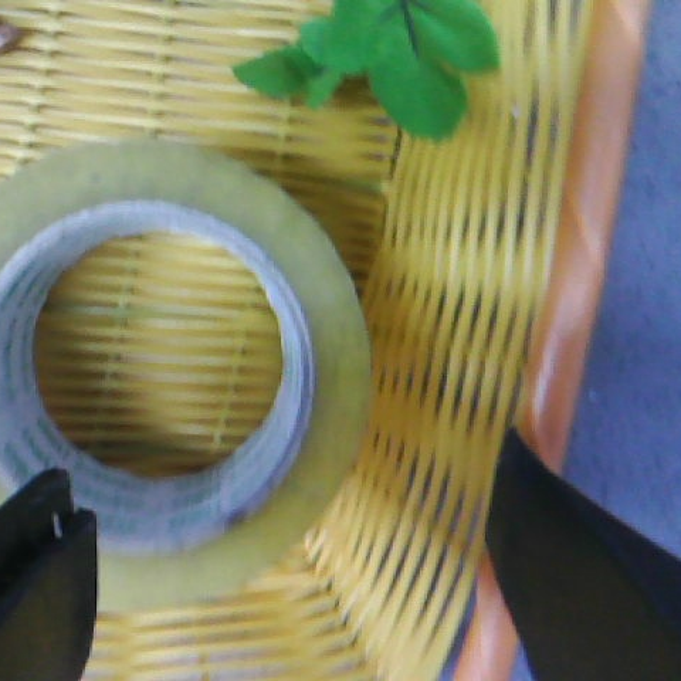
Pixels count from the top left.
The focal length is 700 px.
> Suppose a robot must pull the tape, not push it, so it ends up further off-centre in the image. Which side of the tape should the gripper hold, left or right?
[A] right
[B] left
B
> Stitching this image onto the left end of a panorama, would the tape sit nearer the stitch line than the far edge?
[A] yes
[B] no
B
